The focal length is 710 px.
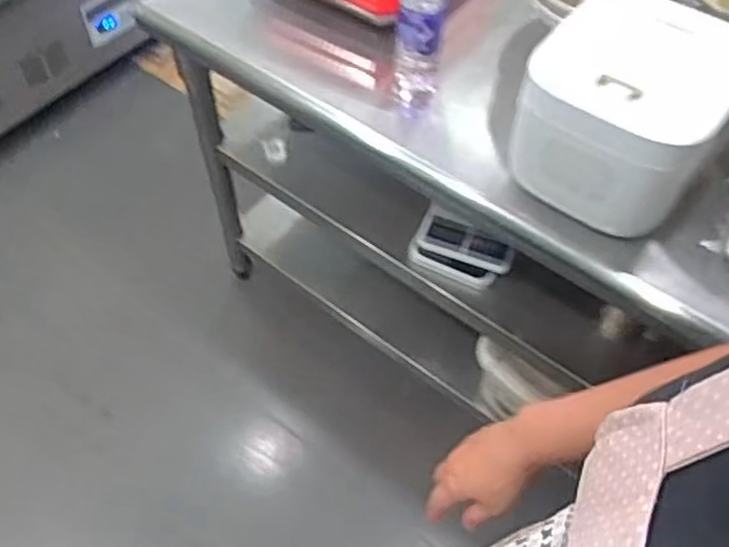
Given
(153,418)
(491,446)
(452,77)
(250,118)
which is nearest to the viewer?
(491,446)

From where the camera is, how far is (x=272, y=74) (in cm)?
103.2

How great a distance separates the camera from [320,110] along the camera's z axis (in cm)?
100.0

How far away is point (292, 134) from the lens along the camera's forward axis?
1364mm

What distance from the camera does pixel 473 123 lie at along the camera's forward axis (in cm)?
102.9

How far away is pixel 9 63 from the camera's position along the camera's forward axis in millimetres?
1849

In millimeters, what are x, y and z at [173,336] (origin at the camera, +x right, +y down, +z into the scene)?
(-455, 148, 1687)

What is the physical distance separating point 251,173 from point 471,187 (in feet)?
1.78

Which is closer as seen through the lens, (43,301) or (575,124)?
(575,124)

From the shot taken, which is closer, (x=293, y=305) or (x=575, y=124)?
(x=575, y=124)

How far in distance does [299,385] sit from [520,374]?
0.66 m

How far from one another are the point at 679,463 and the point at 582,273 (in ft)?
2.03

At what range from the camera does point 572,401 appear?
0.60 m

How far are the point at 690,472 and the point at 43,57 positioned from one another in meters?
2.02

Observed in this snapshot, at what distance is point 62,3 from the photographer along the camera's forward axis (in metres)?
1.86

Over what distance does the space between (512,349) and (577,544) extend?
0.87m

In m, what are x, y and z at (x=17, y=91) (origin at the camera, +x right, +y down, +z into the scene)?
(-0.955, -0.502, 1.924)

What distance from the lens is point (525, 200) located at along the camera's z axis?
89.2 cm

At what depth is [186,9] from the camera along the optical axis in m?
1.11

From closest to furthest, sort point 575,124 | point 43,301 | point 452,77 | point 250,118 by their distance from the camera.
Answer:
1. point 575,124
2. point 452,77
3. point 250,118
4. point 43,301

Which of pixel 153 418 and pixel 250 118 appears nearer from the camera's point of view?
pixel 250 118

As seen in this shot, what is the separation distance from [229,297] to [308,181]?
53.3cm

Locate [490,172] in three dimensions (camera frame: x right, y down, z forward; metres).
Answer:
(0.164, -0.132, 0.929)
